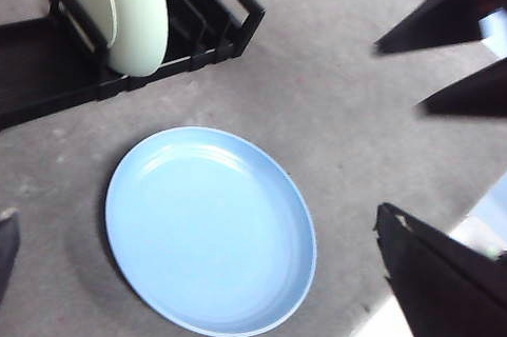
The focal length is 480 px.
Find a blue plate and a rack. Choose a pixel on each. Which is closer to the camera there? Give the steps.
Blue plate: at (211, 228), depth ≈ 45.2 cm
Rack: at (64, 67), depth ≈ 50.9 cm
Comparison: 45.2 < 50.9
Closer to the camera: blue plate
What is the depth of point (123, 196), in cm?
43.4
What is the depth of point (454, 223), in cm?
57.7
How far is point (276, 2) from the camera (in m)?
0.744
